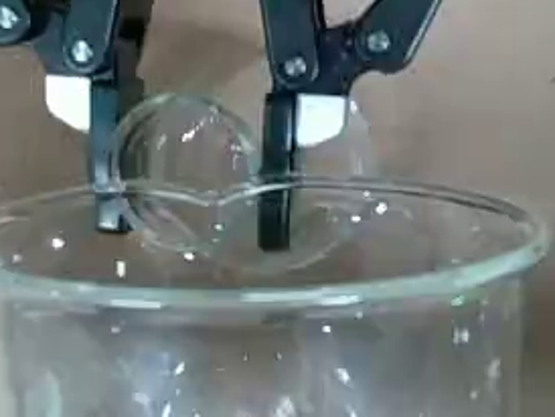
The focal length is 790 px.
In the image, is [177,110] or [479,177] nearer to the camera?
[177,110]

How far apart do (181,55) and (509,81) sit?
14.8cm

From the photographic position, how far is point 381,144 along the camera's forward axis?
0.36m

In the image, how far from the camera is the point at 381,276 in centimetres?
30.7

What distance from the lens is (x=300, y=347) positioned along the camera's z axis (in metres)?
0.22

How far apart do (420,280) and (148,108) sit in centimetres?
13.5

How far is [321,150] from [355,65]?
18.5 centimetres

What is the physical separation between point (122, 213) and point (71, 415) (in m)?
0.05

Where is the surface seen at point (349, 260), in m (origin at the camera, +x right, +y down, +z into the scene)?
(0.028, 0.020, 0.303)

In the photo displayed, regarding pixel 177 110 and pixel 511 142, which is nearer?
pixel 177 110

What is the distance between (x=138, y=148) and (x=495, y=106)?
0.21m

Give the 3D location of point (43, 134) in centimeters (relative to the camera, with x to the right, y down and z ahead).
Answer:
(-10.2, -3.2, 35.0)

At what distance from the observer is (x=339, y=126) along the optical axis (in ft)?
0.58

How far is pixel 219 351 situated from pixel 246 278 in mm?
32

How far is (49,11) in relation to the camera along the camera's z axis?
17.6 centimetres

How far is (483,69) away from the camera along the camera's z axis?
35.9 centimetres

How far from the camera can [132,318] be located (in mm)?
185

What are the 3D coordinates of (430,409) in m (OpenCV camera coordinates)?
(0.052, 0.069, 0.261)

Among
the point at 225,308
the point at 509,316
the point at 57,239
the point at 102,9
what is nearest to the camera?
the point at 102,9

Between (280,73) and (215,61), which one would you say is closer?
(280,73)

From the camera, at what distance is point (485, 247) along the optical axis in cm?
34.2

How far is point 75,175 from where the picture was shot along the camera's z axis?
0.35 m

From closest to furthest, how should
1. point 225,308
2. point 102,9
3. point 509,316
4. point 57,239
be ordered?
point 102,9, point 225,308, point 57,239, point 509,316
